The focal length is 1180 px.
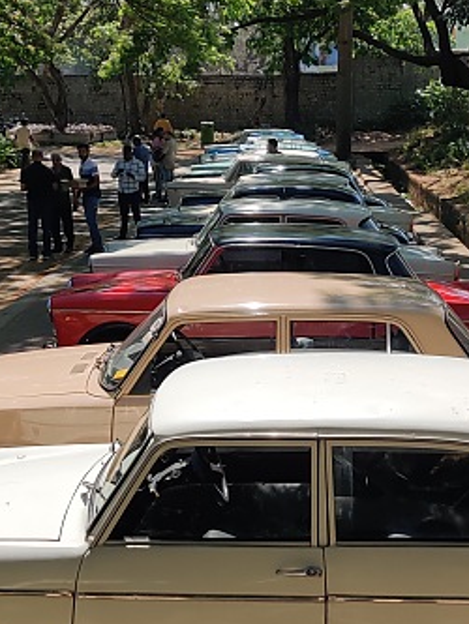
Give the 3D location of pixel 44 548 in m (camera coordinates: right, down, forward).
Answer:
(-0.69, 0.86, 4.36)

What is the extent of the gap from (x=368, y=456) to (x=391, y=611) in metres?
0.57

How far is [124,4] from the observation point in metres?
21.8

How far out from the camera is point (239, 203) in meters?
11.4

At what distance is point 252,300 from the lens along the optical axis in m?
6.61

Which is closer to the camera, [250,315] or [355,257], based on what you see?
[250,315]

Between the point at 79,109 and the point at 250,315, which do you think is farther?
the point at 79,109

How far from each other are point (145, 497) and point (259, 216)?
6.41 metres

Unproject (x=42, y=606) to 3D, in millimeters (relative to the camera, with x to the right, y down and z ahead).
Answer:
(-686, 1056, 4286)

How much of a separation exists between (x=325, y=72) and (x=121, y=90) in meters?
8.47

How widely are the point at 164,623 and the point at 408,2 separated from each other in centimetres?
3006

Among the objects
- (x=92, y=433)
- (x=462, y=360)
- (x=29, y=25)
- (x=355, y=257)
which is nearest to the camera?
(x=462, y=360)

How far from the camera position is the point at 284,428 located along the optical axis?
4.35m

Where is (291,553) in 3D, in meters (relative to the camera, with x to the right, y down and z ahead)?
(0.21, 0.87, 4.24)

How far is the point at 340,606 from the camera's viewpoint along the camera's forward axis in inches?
164

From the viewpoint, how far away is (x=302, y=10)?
32742 mm

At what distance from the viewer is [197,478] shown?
4.52 metres

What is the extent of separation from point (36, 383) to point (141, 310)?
2386 mm

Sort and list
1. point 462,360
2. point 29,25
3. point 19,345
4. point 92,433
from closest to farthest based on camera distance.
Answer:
point 462,360 → point 92,433 → point 19,345 → point 29,25

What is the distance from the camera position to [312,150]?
848 inches

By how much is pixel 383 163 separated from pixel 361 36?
363 centimetres

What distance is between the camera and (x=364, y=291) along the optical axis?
6.79 meters

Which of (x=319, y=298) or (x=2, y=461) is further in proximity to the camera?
(x=319, y=298)
